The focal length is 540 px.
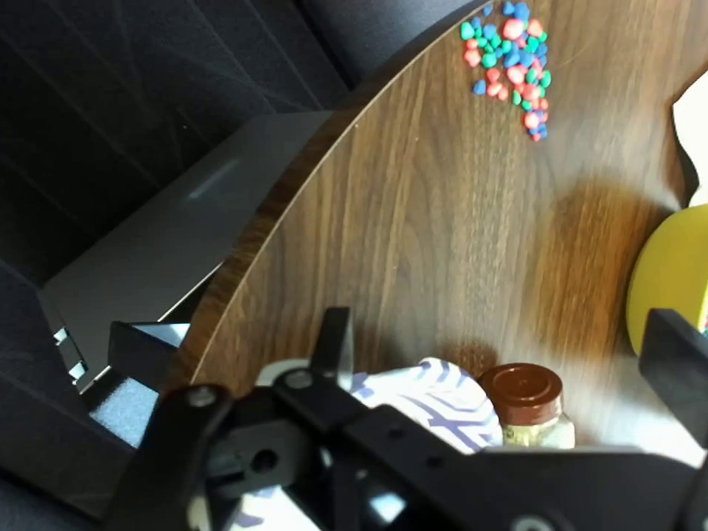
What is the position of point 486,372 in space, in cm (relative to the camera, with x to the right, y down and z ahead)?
(7.5, 6.0, 30.1)

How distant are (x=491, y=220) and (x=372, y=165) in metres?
0.082

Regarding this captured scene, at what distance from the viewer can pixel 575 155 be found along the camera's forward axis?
0.310 metres

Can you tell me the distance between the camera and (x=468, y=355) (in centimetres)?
29.2

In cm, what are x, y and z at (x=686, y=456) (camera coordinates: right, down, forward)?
(32.2, 18.6, 50.1)

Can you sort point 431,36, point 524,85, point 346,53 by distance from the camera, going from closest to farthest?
point 431,36 < point 524,85 < point 346,53

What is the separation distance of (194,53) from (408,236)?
1.052m

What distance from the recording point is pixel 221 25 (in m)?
1.163

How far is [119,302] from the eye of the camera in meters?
0.779

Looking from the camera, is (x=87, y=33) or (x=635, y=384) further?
(x=87, y=33)

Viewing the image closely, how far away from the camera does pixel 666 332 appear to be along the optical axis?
0.458 feet

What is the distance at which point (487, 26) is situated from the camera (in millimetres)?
250

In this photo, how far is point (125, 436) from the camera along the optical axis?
24.62 inches

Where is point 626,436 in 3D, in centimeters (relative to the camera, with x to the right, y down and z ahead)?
(22.0, 13.8, 42.1)

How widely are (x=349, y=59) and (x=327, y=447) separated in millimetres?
1246

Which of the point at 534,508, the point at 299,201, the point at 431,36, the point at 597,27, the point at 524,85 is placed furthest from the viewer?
the point at 597,27

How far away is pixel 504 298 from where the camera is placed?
0.982ft

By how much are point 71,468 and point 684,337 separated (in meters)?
1.325

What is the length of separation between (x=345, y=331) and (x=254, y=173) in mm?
791

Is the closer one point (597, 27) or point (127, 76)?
point (597, 27)

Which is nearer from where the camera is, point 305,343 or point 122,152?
point 305,343

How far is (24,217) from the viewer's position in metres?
1.059
